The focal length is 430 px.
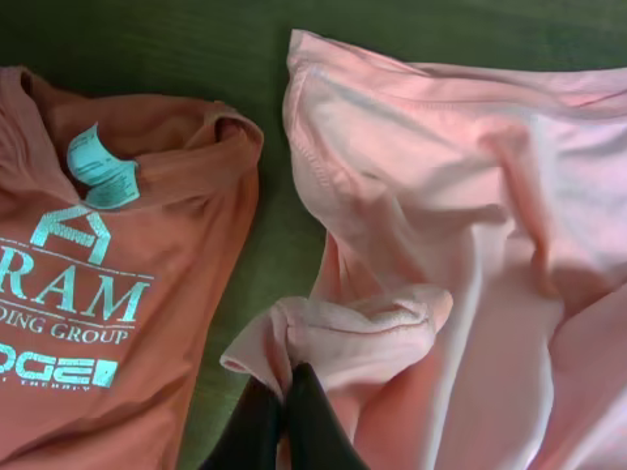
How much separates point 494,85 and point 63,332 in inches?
11.19

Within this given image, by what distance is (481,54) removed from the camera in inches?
10.97

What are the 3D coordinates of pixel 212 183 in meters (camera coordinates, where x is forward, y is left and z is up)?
(0.226, 0.055, 0.028)

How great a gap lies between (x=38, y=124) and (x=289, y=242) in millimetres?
152

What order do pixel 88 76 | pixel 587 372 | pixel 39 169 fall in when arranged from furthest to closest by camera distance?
pixel 88 76 → pixel 587 372 → pixel 39 169

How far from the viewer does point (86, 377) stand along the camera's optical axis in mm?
215

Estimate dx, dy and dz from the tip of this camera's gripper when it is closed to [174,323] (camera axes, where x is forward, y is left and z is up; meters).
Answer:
(0.129, 0.068, -0.013)

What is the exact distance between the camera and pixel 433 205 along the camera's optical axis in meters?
0.26

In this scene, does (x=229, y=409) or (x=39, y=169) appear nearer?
(x=39, y=169)

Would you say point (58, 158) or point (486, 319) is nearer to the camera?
point (58, 158)

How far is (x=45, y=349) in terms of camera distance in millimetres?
206

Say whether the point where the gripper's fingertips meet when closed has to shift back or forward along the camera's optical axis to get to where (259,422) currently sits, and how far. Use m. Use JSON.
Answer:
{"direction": "back", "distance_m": 0.028}

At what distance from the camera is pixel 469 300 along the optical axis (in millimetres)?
239

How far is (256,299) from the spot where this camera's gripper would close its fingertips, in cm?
16.3

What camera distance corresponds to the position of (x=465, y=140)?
0.26 m

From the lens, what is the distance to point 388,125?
10.12 inches

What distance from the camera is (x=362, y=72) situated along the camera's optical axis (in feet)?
0.86

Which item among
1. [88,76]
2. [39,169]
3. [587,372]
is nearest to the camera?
[39,169]

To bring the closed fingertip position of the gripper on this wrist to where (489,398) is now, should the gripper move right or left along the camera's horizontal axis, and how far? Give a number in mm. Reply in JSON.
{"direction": "right", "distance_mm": 102}

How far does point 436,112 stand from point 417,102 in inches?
0.53

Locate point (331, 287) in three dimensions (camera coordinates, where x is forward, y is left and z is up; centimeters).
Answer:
(25.0, -1.0, -3.1)

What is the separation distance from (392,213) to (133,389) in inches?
6.79

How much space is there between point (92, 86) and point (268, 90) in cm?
11.8

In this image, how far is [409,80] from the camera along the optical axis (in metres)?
0.26

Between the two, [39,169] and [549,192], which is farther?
[549,192]

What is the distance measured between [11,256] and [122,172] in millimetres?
72

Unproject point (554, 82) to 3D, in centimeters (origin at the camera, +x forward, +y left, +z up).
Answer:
(27.2, -15.0, 9.5)
